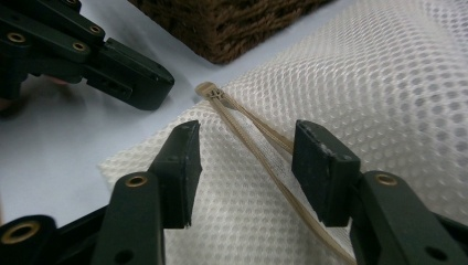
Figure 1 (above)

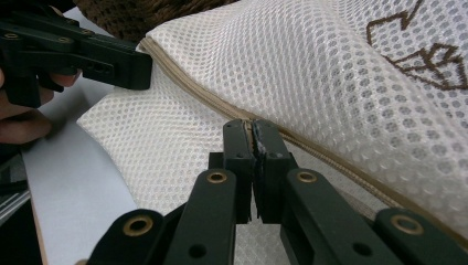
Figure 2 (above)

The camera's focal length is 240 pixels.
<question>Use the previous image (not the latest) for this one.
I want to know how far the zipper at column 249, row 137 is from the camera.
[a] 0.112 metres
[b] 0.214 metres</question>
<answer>a</answer>
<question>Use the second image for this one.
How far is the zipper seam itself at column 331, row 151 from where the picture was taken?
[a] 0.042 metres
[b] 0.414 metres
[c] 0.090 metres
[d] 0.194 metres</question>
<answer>c</answer>
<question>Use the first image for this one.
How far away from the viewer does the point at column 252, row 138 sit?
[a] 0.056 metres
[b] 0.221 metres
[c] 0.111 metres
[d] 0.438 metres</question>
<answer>c</answer>
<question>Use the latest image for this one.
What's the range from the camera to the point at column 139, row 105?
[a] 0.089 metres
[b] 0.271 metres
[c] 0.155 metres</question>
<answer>c</answer>
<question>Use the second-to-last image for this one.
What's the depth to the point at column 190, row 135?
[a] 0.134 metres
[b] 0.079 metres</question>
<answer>b</answer>
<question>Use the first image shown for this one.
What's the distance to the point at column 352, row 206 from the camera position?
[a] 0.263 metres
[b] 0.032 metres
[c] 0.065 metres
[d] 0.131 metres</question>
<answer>c</answer>
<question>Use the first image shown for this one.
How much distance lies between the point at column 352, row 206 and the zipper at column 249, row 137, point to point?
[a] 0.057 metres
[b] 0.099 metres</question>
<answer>a</answer>
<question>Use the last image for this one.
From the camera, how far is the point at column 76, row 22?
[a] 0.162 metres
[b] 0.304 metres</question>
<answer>a</answer>
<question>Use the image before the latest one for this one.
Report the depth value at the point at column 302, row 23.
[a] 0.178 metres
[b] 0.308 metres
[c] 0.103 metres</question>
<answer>a</answer>
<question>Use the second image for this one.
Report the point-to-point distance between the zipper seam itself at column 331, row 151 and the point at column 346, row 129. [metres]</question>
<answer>0.014 metres</answer>
